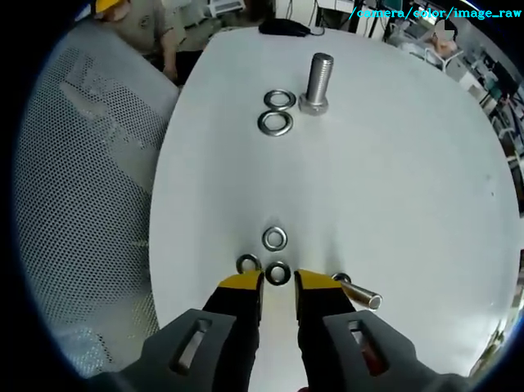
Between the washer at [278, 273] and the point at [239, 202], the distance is 6.5 centimeters.
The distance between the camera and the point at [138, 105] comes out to 14.8 centimeters.
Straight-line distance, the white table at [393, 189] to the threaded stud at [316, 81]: 12.7 centimeters.
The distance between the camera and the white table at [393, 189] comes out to 14.1 centimeters.
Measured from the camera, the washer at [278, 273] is 12.3 centimeters away.
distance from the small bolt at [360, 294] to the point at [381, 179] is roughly 11.5 centimeters
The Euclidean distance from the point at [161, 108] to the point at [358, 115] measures 25.6 centimeters.
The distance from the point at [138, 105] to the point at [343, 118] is 25.4 centimeters.
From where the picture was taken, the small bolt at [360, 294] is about 7.4 centimeters away.
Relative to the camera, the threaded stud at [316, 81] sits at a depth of 13.1 centimeters.
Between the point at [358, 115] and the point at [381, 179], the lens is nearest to the point at [381, 179].
